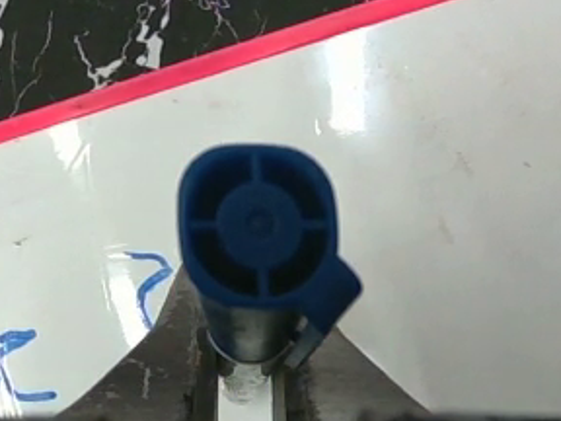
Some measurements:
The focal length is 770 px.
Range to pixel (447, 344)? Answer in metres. 0.205 m
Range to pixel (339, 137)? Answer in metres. 0.205 m
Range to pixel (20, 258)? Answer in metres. 0.229 m
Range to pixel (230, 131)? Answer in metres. 0.210 m
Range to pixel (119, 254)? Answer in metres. 0.222 m
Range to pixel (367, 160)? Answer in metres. 0.205 m
